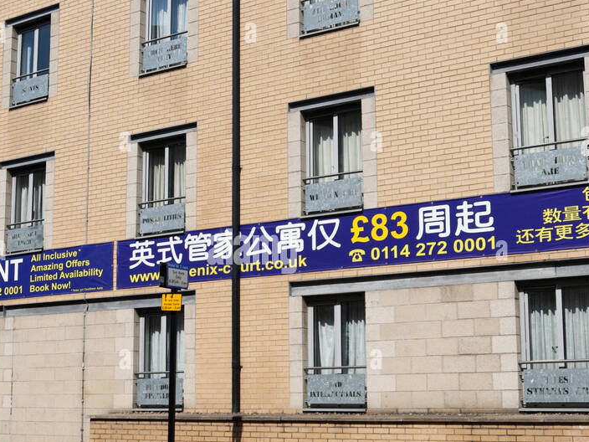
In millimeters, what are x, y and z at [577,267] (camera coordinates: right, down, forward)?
(3965, 662, 12623)

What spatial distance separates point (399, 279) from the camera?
45.7ft

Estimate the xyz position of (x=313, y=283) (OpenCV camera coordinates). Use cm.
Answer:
(31, 104, 1477)

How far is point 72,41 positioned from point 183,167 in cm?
407

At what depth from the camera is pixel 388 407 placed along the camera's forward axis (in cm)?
1354

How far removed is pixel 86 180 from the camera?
58.0 feet

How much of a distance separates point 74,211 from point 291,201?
198 inches

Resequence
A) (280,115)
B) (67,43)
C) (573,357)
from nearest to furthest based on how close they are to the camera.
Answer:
1. (573,357)
2. (280,115)
3. (67,43)

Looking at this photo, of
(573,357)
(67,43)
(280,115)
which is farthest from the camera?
(67,43)

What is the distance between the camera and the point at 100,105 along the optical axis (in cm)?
1782

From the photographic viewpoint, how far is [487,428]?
12.4 metres

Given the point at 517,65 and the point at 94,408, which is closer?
the point at 517,65

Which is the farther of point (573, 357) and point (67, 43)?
point (67, 43)

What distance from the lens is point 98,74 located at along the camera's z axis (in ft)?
59.2

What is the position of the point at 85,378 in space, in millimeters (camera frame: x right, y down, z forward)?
(-4047, 3051, 16840)

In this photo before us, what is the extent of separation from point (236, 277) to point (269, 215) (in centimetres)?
122

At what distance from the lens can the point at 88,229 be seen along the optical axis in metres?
17.4

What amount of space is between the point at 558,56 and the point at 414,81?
2212 millimetres

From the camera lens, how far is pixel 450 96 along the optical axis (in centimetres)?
1413

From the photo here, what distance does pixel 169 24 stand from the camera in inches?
695

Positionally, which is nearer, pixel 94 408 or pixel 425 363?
pixel 425 363

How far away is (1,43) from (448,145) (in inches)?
430

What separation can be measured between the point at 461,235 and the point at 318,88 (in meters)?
3.76
